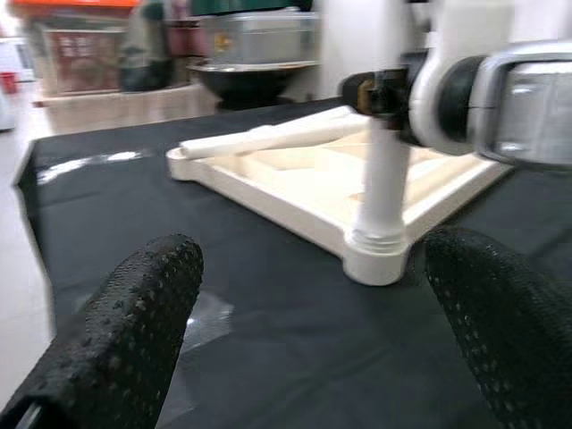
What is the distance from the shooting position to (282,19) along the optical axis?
36.78 inches

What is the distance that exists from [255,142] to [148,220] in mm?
172

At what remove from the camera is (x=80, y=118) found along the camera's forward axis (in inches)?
42.45

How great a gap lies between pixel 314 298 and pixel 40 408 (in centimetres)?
26.2

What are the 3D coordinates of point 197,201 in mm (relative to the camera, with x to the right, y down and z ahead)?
(-113, -11, 456)

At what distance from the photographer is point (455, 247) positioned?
0.281ft

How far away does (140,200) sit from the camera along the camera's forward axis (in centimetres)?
45.7

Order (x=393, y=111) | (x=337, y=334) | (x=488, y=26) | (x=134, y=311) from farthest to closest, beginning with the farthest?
(x=337, y=334) > (x=393, y=111) > (x=488, y=26) > (x=134, y=311)

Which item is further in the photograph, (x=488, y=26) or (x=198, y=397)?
(x=198, y=397)

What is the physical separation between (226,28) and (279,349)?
931 mm

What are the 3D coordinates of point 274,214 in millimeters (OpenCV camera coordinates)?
(-14, 5, 390)

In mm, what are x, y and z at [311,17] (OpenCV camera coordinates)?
(63, -520, 978)

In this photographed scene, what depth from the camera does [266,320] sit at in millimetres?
286

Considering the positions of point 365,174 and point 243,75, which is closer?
point 365,174

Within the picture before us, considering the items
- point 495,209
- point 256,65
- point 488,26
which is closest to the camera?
point 488,26

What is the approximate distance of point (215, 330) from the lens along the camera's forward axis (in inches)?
10.90

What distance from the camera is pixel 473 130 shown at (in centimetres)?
17.7

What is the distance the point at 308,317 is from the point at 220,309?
72mm

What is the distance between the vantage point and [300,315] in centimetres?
28.9

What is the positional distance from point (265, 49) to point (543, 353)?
99.5 centimetres

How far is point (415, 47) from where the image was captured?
0.731 feet

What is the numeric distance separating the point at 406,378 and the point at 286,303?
10.7 cm
